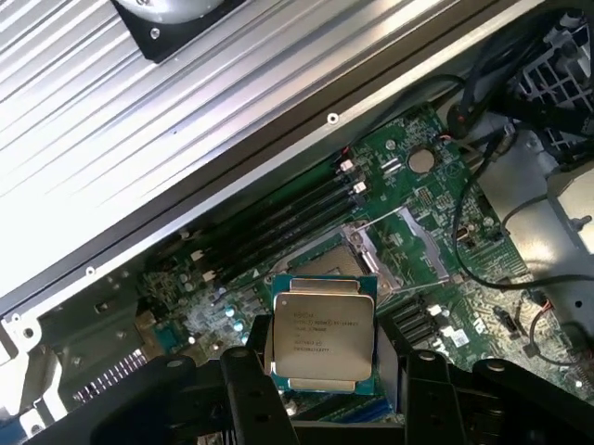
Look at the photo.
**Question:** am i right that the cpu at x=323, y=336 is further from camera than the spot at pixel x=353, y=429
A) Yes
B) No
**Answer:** A

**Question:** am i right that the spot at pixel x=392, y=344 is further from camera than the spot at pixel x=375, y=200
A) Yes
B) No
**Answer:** B

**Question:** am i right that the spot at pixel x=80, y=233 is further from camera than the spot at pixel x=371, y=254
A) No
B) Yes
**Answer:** B

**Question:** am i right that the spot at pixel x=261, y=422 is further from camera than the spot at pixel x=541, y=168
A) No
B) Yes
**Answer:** A

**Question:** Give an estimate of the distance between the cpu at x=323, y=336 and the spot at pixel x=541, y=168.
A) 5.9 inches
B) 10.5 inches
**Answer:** B

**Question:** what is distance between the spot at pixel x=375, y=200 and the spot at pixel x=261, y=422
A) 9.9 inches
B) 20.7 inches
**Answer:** A

